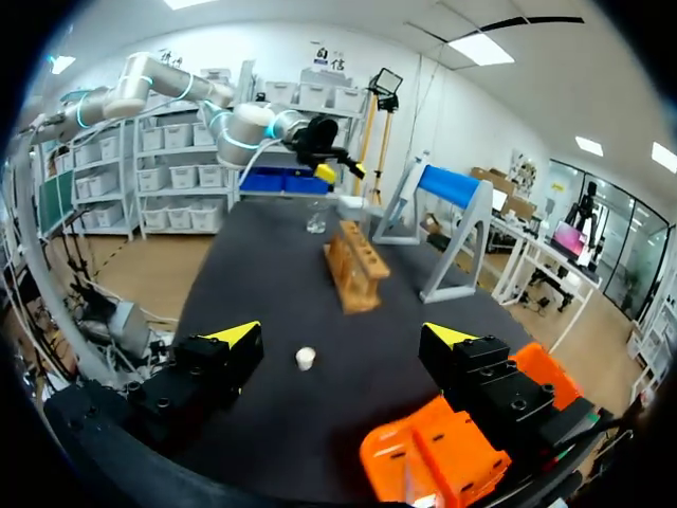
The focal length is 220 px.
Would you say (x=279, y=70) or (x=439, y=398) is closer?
(x=439, y=398)

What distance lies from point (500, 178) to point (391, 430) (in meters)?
3.923

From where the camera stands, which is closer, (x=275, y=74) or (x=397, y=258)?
(x=397, y=258)

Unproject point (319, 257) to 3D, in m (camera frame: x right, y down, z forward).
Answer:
(-0.057, 0.024, 0.552)

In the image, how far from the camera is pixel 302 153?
433mm

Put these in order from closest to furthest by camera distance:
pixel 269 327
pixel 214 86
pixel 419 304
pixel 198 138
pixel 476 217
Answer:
pixel 269 327, pixel 476 217, pixel 419 304, pixel 214 86, pixel 198 138

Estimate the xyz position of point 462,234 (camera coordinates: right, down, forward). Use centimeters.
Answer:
(22.9, -2.6, 38.3)

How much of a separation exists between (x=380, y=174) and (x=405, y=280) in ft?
6.400

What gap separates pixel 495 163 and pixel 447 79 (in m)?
1.723

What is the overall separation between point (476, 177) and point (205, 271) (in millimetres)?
3572

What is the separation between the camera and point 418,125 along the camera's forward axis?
253.5cm

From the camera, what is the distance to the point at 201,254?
5.824ft

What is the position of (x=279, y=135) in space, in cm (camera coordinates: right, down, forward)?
(-16.1, -28.4, 50.2)

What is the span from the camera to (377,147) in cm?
253.2

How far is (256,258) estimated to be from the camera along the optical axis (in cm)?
50.3

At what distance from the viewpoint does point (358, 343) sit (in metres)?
0.322

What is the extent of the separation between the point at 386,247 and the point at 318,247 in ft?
0.681

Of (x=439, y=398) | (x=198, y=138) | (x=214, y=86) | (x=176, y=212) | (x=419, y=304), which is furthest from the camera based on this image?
(x=176, y=212)

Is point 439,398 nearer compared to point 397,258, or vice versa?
point 439,398

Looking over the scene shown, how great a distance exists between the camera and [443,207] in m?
3.106

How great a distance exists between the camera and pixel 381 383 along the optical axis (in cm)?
25.7

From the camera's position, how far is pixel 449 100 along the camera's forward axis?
243.7 centimetres

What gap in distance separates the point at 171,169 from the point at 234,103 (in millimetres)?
877
